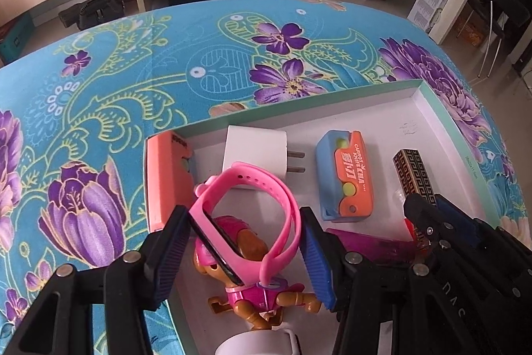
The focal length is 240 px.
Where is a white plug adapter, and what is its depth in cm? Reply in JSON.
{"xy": [255, 154], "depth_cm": 16.0}
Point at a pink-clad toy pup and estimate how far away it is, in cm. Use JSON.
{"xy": [255, 291], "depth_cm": 11.7}
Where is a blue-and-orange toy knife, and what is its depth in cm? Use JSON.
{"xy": [343, 175], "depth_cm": 16.0}
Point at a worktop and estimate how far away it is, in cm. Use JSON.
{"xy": [118, 76], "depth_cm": 22.0}
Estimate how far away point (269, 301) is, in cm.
11.4
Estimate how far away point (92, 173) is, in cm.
17.5
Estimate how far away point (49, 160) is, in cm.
17.5
